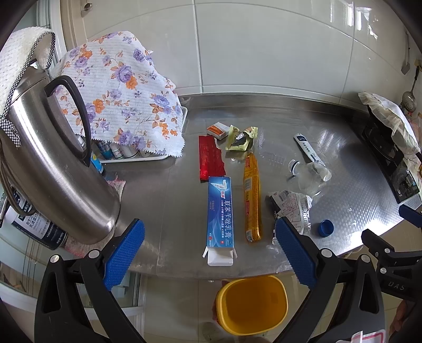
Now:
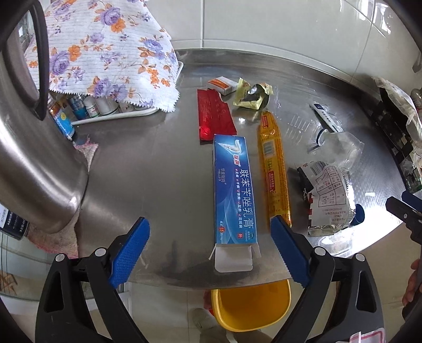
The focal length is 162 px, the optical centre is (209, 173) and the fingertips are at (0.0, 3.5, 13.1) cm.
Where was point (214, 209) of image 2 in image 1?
[206, 226]
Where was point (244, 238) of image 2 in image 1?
[224, 244]
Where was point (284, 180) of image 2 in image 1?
[255, 207]
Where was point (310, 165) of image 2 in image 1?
[278, 194]
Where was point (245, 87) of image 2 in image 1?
[235, 133]
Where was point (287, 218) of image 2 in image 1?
[256, 232]
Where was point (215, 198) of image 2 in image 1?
[207, 219]
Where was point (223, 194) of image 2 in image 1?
[212, 217]
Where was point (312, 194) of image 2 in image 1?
[278, 215]
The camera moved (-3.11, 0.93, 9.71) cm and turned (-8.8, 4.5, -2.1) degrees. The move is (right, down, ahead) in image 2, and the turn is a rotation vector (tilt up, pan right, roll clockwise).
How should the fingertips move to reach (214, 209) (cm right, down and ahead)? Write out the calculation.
Match in image 1: (206, 226)
Lens distortion: small
With the camera's turn undone = (206, 226) rotated by (8.8, -4.5, 2.1) degrees = (192, 199)
Parallax in x = 192 - 214 = -22 px
Pixels from centre = 192 - 209 = -17 px
Depth = (focal length × move right - pixels from centre × move ahead) / parallax = (162 × (-3.11) - (-17) × 9.71) / (-22) = (-503.82 - (-165.07)) / (-22) = -338.75 / (-22) = 15.4 cm
Right of the camera = (x - centre x) × depth / focal length = (214 - 209) × 15.4 / 162 = 0.5 cm
Down from the camera = (y - centre y) × depth / focal length = (209 - 173) × 15.4 / 162 = 3.4 cm
Offset = (right, down, depth) - fingertips = (0.5, 3.4, 15.4) - (0.0, 3.5, 13.1) = (0.5, -0.1, 2.3) cm
Would the fingertips close on that exact spot? no
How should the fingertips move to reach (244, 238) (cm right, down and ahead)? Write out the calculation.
Match in image 1: (224, 244)
Lens distortion: small
With the camera's turn undone = (224, 244) rotated by (8.8, -4.5, 2.1) degrees = (209, 216)
Parallax in x = 209 - 244 = -35 px
Pixels from centre = 209 - 209 = 0 px
Depth = (focal length × move right - pixels from centre × move ahead) / parallax = (162 × (-3.11) - 0 × 9.71) / (-35) = (-503.82 - 0) / (-35) = -503.82 / (-35) = 14.4 cm
Right of the camera ≈ 3.3 cm
Down from the camera ≈ 6.3 cm
Offset = (right, down, depth) - fingertips = (3.3, 6.3, 14.4) - (0.0, 3.5, 13.1) = (3.3, 2.8, 1.3) cm
Would the fingertips close on that exact spot? no
